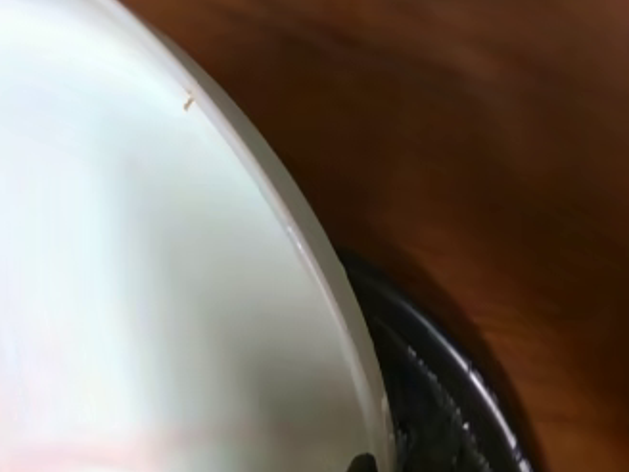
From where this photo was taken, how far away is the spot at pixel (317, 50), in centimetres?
32.8cm.
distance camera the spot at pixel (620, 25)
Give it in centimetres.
34.2cm.
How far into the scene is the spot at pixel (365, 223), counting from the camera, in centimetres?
30.6cm.
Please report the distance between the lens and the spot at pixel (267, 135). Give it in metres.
0.315m.
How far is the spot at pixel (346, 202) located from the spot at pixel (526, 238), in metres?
0.093m.
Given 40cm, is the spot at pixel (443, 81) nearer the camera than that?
Yep.
